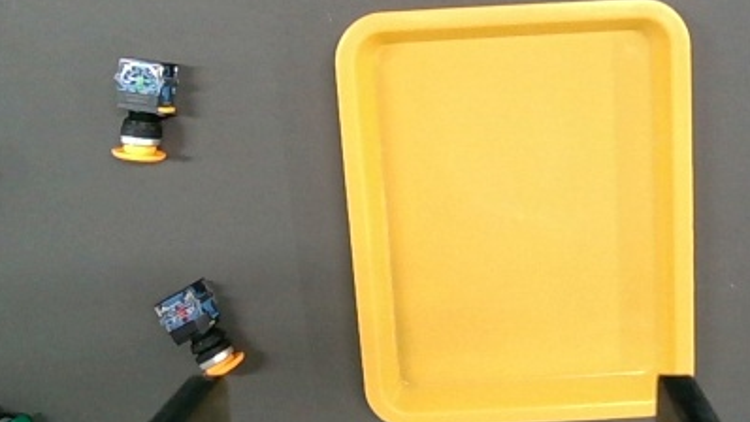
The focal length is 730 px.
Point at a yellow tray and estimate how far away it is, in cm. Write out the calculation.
Pixel: (519, 211)
Edges: (349, 224), (692, 205)
Apparent span = sqrt((692 - 349)^2 + (224 - 205)^2) = 344 px
Real span: about 26.4 cm
Distance from the camera = focal length * real span / apparent span = 730 * 26.4 / 344 = 56.0 cm
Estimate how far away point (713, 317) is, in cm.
60.5
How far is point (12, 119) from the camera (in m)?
0.589
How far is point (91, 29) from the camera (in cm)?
57.7
